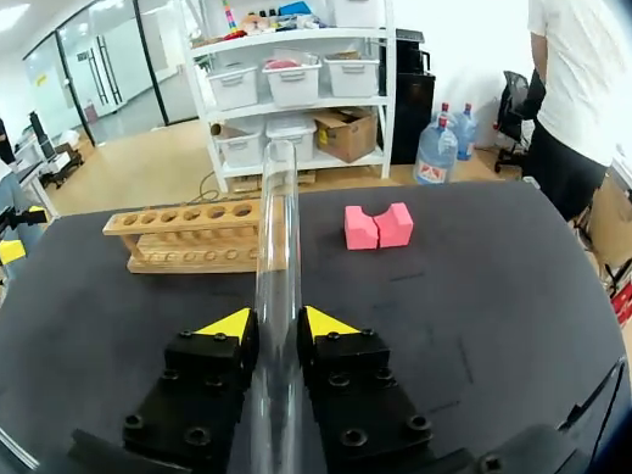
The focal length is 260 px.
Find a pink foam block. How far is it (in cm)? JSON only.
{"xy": [393, 224], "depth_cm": 30.2}
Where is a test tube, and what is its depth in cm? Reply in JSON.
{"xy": [278, 380], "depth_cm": 9.1}
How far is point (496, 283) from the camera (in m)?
0.241
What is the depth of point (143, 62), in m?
2.629
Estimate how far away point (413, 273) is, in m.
0.281
